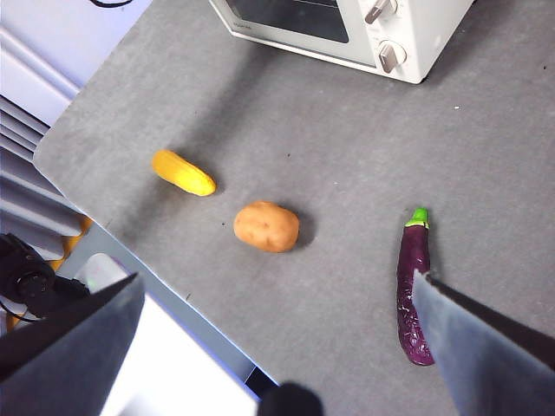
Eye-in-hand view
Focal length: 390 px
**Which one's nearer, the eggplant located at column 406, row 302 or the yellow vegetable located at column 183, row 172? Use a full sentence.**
In the comparison between the eggplant located at column 406, row 302 and the yellow vegetable located at column 183, row 172, the closer to the camera is the eggplant.

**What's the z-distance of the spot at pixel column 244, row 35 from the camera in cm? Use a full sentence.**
The z-distance from the camera to the spot at pixel column 244, row 35 is 67.7 centimetres.

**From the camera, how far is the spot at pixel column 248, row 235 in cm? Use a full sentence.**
From the lens, the spot at pixel column 248, row 235 is about 48.9 centimetres away.

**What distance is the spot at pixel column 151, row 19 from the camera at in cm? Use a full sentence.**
The spot at pixel column 151, row 19 is at a depth of 84.7 centimetres.

